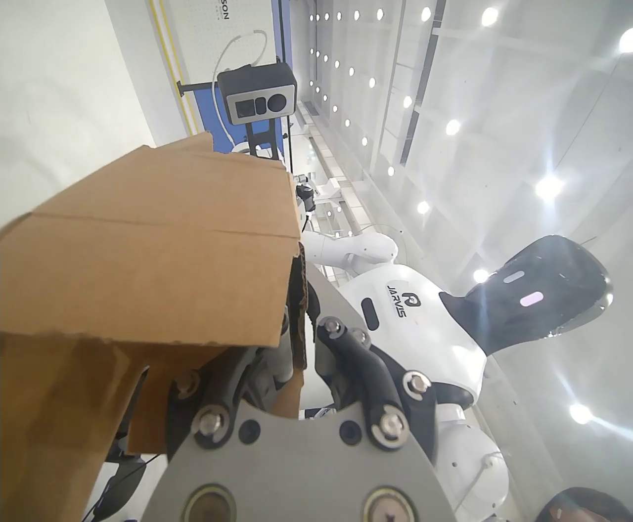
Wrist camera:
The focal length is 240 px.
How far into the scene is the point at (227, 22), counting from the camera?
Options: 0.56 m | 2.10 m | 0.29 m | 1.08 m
2.10 m

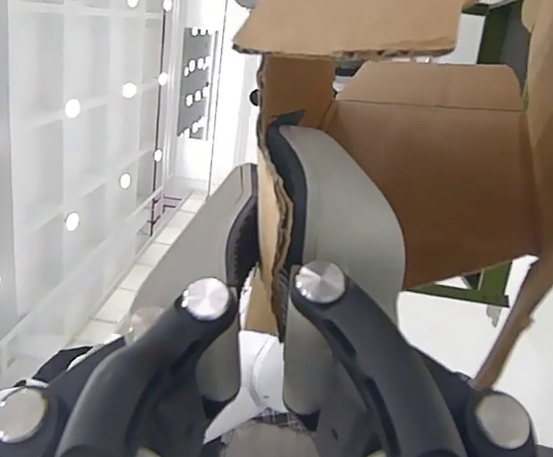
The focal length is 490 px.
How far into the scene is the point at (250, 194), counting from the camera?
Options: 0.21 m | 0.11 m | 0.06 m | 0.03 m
0.11 m

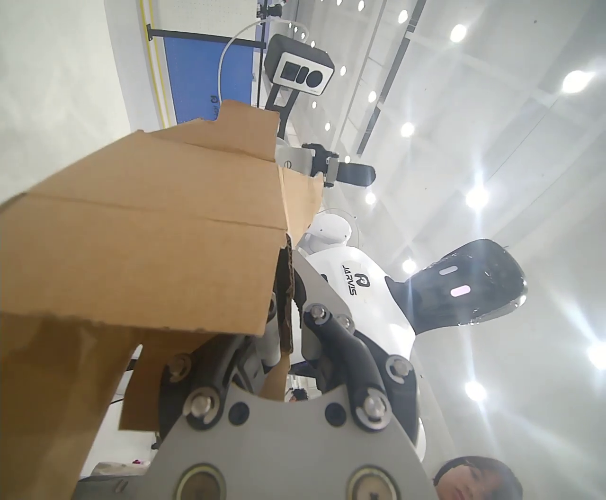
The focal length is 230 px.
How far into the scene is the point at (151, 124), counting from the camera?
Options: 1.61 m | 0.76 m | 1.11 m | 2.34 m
2.34 m

